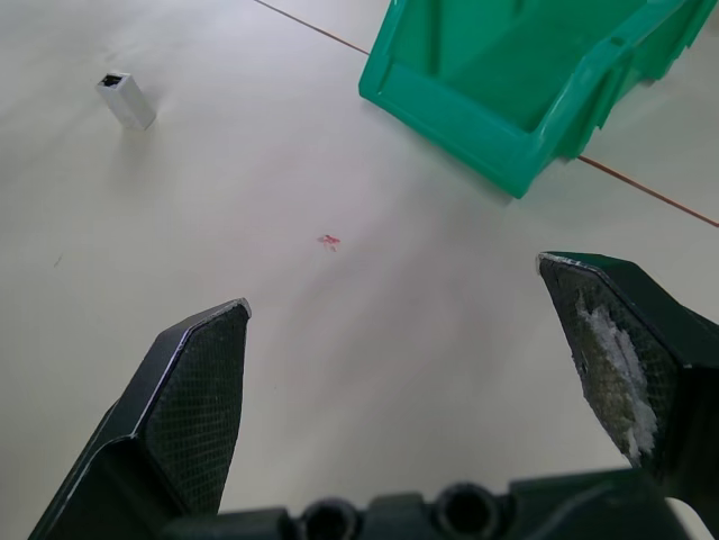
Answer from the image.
- How wide is the white coupler, for grasping purposes, in centimeters?
- 2.6cm.
